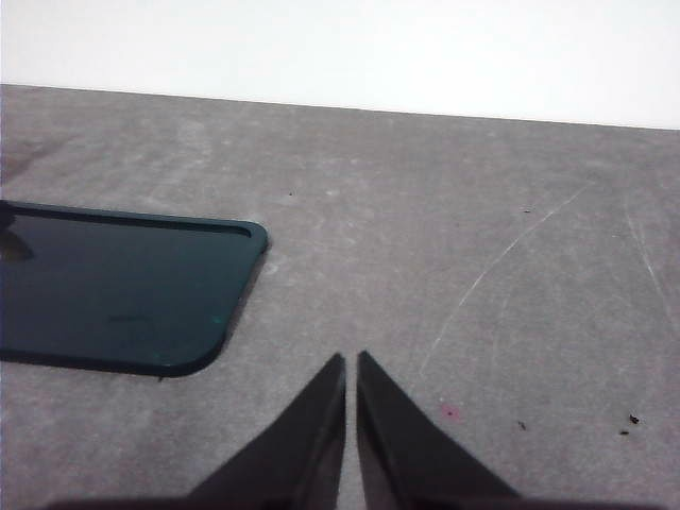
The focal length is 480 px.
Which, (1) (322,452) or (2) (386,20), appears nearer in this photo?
(1) (322,452)

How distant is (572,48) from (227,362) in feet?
1.997

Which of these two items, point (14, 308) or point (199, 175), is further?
point (199, 175)

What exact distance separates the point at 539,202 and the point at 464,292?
183 mm

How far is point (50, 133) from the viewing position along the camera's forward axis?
564mm

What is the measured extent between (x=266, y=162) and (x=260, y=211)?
11.6 cm

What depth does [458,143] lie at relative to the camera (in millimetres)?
602

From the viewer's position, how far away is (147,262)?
35.0 centimetres

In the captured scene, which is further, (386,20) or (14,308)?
(386,20)

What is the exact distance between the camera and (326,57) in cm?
66.5

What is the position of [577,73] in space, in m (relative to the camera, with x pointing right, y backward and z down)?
(0.309, -0.650, -0.243)

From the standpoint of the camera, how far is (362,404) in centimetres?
10.2

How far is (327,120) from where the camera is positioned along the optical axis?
2.151ft

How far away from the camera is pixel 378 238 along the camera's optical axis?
40.2cm

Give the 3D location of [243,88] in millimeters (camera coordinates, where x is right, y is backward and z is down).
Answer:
(-152, -697, -240)

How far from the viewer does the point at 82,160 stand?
50.4cm

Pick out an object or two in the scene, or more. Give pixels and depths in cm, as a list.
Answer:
- dark tray [117, 293]: 31.9 cm

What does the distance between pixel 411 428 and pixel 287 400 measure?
0.606 ft
